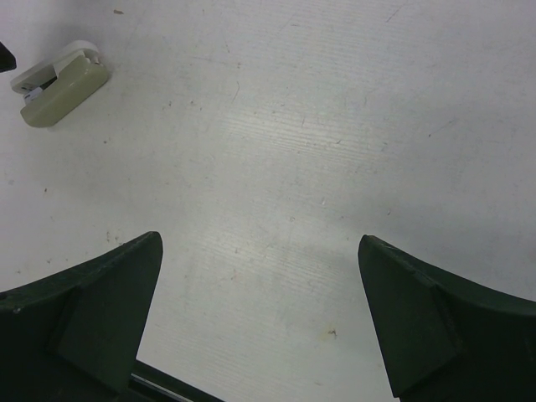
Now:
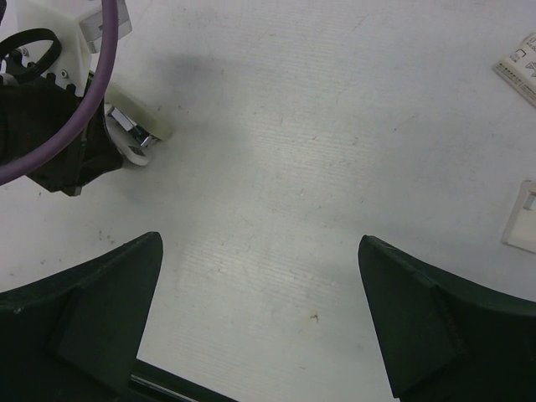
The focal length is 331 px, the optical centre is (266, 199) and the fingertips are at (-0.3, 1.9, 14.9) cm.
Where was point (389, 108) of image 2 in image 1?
[424, 111]
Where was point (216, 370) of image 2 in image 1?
[227, 381]
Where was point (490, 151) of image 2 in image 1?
out of view
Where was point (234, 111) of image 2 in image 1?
[251, 110]
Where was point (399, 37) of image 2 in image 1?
[440, 30]
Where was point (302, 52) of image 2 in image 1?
[328, 46]
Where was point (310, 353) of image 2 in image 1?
[326, 369]
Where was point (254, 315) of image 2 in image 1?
[268, 327]
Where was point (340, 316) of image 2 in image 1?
[360, 334]
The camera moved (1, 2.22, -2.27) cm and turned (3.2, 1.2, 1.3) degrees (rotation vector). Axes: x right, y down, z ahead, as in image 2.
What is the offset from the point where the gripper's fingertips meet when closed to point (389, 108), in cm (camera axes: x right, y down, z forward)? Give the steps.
Match in image 1: (424, 111)
Lens distortion: small
With the camera's turn undone = (424, 111) rotated by (-3.2, -1.2, -1.3) degrees = (412, 128)
Disparity in x = 412 - 389 = 23 px
Pixels from centre = 412 - 266 = 146 px
Depth = (focal length * move right - pixels from centre * move ahead) / disparity = (331 * 1 - 146 * (-2.27)) / 23 = (331 - (-331.42)) / 23 = 662.42 / 23 = 28.8 cm
Right of the camera = (x - centre x) * depth / focal length = (389 - 266) * 28.8 / 331 = 10.7 cm
Down from the camera = (y - centre y) * depth / focal length = (108 - 199) * 28.8 / 331 = -7.9 cm
From the fingertips = (right, down, depth) - fingertips = (10.7, -7.9, 28.8) - (-0.3, 1.9, 14.9) = (11.0, -9.8, 13.9) cm
If I closed now, would that point be between the fingertips? no
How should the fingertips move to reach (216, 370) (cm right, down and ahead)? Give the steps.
Match in image 1: (227, 381)
Lens distortion: small
With the camera's turn undone = (227, 381) rotated by (-3.2, -1.2, -1.3) degrees = (223, 407)
Disparity in y = 407 - 370 = 37 px
Pixels from centre = 407 - 199 = 208 px
Depth = (focal length * move down - pixels from centre * move ahead) / disparity = (331 * 2.22 - 208 * (-2.27)) / 37 = (734.82 - (-472.16)) / 37 = 1206.98 / 37 = 32.6 cm
Right of the camera ≈ -5.0 cm
Down from the camera ≈ 17.0 cm
From the fingertips = (right, down, depth) - fingertips = (-5.0, 17.0, 32.6) - (-0.3, 1.9, 14.9) = (-4.7, 15.1, 17.7) cm
If I closed now, would that point be between the fingertips? no
